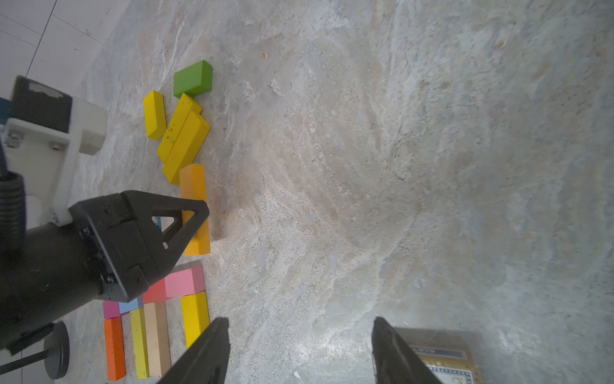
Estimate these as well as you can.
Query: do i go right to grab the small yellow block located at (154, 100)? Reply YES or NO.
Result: NO.
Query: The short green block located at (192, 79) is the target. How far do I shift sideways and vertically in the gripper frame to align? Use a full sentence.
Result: Aligning the claw with the short green block located at (192, 79) in the gripper's own frame takes 135 mm left and 97 mm up.
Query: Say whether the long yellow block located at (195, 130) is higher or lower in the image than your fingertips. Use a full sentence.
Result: The long yellow block located at (195, 130) is higher in the image.
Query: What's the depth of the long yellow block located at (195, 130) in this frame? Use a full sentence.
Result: Relative to the camera, the long yellow block located at (195, 130) sits at a depth of 267 mm.
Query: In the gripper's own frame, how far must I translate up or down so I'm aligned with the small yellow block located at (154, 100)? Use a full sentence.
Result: The up/down offset of the small yellow block located at (154, 100) from the tool axis, in the gripper's own frame, is 72 mm up.
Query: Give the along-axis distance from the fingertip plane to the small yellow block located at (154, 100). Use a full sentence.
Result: Along the gripper's pointing direction, the small yellow block located at (154, 100) lies ahead of the fingertips by 285 mm.
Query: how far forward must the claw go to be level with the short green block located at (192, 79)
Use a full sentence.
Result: Along the tool axis, the short green block located at (192, 79) sits beyond the tool tip by 245 mm.
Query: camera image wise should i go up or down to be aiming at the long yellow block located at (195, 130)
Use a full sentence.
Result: In image space, the end effector points at the long yellow block located at (195, 130) after moving up.
